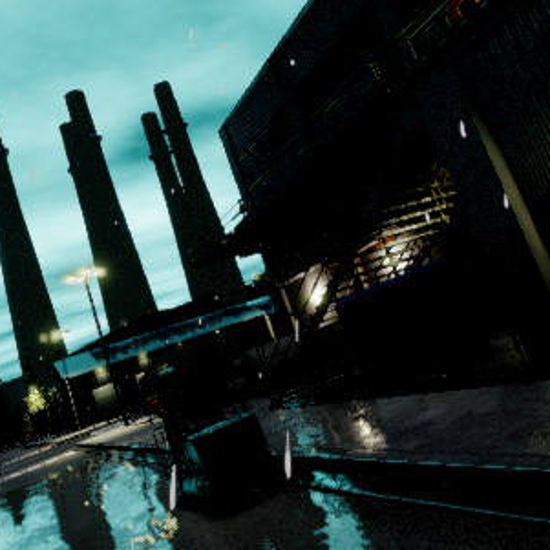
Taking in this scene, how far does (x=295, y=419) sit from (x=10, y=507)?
11.5 metres

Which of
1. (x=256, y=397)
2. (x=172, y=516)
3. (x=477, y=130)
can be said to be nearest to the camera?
(x=477, y=130)

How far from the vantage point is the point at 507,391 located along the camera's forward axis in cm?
865

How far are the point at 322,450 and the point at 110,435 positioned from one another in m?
27.6

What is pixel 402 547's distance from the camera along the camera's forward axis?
5.45 meters

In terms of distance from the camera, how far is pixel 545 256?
844cm

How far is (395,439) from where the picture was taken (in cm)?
831

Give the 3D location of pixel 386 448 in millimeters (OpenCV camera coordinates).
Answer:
(1488, 2243, 7992)

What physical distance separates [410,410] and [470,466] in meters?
3.99

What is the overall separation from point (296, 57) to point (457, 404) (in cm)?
2131

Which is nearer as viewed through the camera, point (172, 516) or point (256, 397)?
point (172, 516)

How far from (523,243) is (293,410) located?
8687mm

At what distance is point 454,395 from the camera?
32.2 feet

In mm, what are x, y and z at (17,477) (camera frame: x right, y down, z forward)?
(-13311, 10302, 31929)

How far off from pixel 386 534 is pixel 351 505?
4.22 ft

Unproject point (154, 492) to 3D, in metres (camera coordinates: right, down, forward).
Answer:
(-2.49, 4.44, 12.80)

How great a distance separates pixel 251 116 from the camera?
3171cm

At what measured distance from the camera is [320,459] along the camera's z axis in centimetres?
884

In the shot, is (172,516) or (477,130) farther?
(172,516)

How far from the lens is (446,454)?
6645 mm

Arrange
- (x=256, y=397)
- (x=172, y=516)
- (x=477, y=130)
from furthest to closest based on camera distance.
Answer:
(x=256, y=397)
(x=172, y=516)
(x=477, y=130)

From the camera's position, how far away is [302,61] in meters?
26.1
